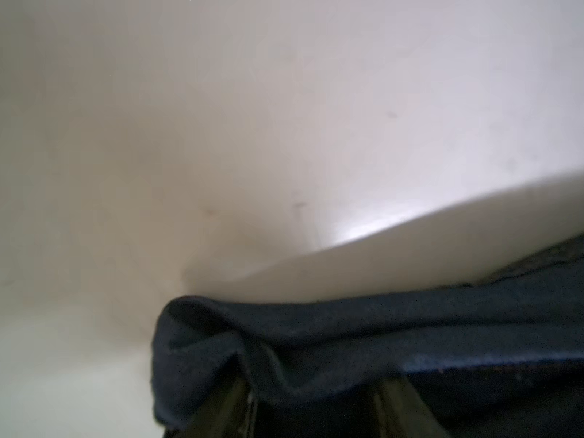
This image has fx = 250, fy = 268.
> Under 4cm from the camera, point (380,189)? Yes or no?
No.
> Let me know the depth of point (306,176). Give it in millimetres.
The camera is 79mm from point (306,176).
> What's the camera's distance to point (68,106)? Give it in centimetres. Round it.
Point (68,106) sits about 7cm away.
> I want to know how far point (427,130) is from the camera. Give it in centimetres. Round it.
About 7cm.
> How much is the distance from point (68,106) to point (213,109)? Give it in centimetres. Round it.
Approximately 4cm.
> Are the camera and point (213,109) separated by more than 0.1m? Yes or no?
No.
